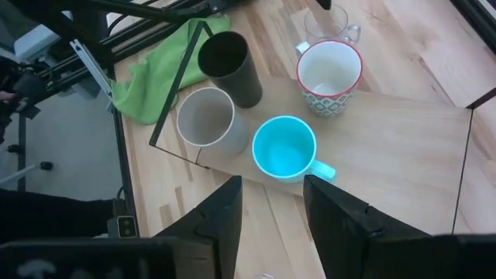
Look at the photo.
If each object's y is its pixel distance from the top edge of the image, which is nearer zero, the blue mug seen at (x=284, y=142) or the black cup seen at (x=226, y=64)? Answer: The black cup.
In the camera's view, shifting the gripper which way, left or right, would narrow the sideways gap to the black cup seen at (x=226, y=64)? Answer: Left.
In top-left-origin pixel coordinates, is the y of the blue mug seen at (x=284, y=142) minus the y of the black cup seen at (x=226, y=64) positive or negative? Answer: Positive.
Turn this photo upside down. Is the black cup seen at (x=226, y=64) then to the left or right of the gripper? Answer: Right.
